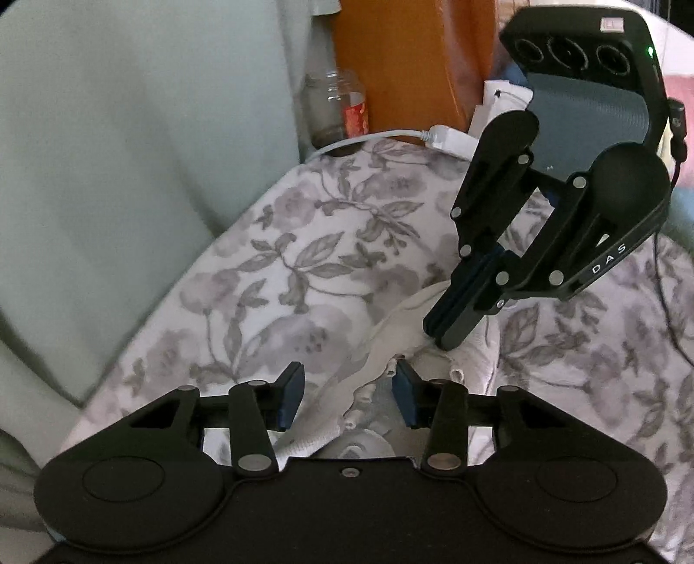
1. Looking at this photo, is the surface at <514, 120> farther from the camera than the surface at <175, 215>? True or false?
false
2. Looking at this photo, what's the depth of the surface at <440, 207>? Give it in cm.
about 32.7 cm
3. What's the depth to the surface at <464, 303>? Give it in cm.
about 15.5 cm
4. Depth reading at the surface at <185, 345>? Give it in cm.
about 25.9 cm
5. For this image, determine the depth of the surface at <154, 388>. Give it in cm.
about 23.7 cm
